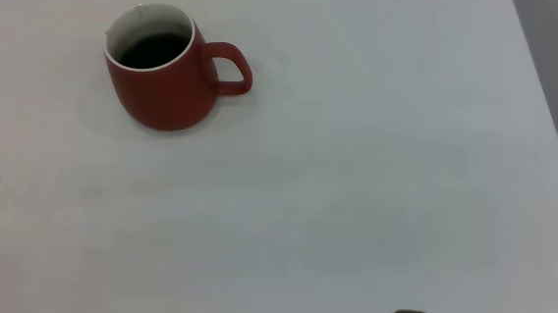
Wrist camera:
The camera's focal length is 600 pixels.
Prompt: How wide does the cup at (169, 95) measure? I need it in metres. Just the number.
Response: 0.095

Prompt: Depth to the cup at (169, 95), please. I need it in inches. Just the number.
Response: 21.0

